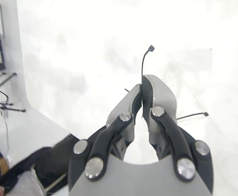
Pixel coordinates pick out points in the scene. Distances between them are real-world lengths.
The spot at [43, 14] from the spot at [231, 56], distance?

It's about 47.2 centimeters.

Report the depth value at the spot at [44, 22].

I'd estimate 37.1 centimeters.

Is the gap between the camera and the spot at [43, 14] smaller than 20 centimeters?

no

